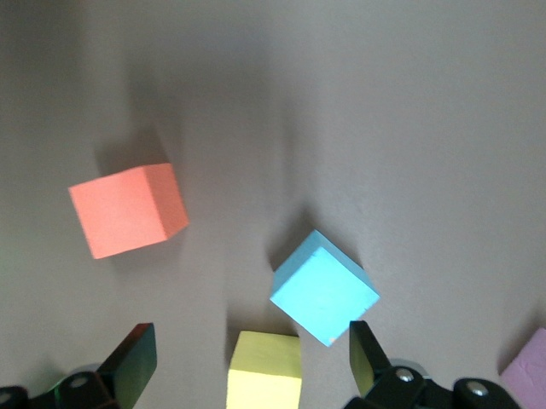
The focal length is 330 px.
Pick whichever of the light blue block @ <323, 288> and the orange block @ <127, 210> is closer to the fingertips.
light blue block

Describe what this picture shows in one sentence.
Several colourful blocks sit on a plain grey surface, with the dark fingers of a gripper reaching in from the bottom edge.

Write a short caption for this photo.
A gripper hovers over bright blocks scattered on a grey surface.

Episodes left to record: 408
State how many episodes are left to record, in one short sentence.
There are 408 episodes left to record.

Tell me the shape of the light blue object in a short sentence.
It is shaped like a cube.

